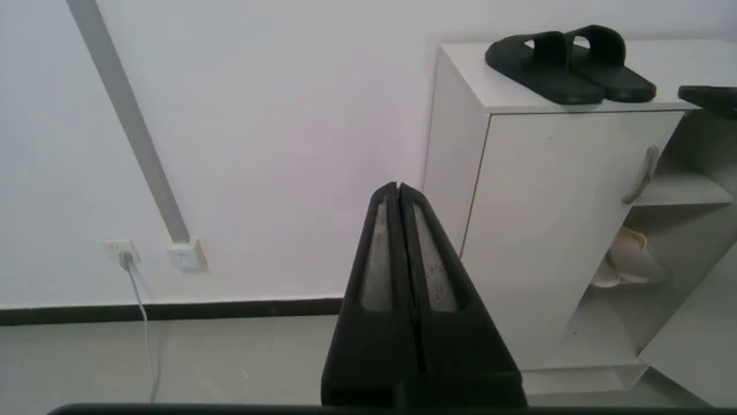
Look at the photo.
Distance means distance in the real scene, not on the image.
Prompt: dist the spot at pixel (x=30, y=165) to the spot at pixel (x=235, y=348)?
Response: 60.9 centimeters

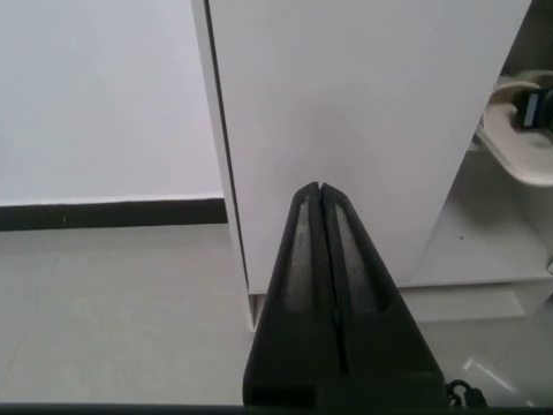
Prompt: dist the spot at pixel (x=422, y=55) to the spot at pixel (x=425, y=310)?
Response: 48.9 centimeters

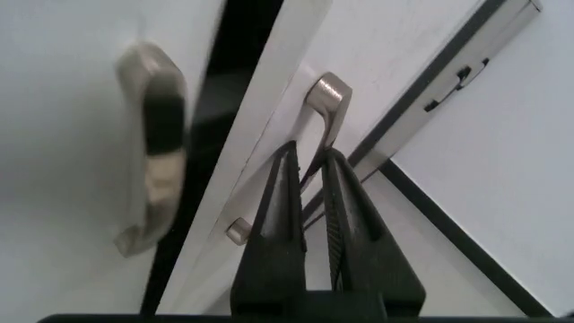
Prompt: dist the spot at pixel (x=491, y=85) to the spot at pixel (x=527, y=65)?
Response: 8.4 centimeters

